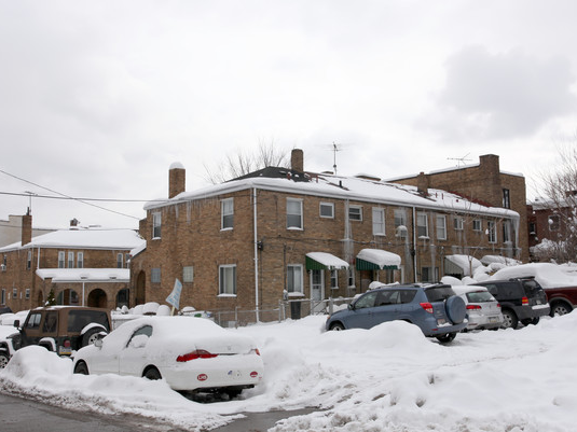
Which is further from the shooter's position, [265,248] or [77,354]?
[265,248]

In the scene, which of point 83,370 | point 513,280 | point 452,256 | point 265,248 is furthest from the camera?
point 452,256

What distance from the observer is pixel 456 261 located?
117 feet

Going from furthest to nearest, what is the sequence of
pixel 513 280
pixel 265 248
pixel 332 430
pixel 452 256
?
pixel 452 256 → pixel 265 248 → pixel 513 280 → pixel 332 430

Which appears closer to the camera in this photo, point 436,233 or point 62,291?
point 436,233

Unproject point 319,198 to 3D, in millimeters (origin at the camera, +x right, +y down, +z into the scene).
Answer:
(1504, -829, 30226)

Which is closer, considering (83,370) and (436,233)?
(83,370)

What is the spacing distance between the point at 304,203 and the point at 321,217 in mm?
1243

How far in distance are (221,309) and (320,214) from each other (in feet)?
21.4

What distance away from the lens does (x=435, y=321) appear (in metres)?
16.3

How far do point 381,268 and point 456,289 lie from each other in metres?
11.5

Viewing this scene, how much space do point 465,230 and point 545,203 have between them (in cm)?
927

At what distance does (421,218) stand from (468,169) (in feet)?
42.5

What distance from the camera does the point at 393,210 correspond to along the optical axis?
33743 millimetres

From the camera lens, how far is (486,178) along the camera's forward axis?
44.5 m

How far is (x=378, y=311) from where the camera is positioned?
17386 millimetres

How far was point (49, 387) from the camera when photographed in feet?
40.3

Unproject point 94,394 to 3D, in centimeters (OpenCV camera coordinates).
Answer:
(-337, 311, 1090)

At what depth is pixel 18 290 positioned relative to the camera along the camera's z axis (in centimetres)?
5206

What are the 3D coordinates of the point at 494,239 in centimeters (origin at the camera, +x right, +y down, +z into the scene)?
(1333, 154, 4071)

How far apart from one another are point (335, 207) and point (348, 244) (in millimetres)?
1908

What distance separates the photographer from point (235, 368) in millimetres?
10887

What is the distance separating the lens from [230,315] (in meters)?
27.7
